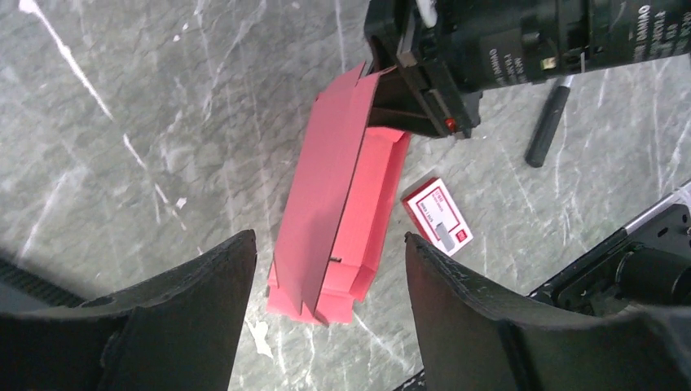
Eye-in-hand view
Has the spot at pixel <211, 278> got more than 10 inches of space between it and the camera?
no
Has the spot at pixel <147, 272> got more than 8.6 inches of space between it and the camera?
yes
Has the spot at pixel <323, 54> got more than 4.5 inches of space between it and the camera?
yes
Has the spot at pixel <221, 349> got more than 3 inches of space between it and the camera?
yes
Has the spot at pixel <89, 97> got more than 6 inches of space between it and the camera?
yes
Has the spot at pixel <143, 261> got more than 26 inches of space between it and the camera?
no
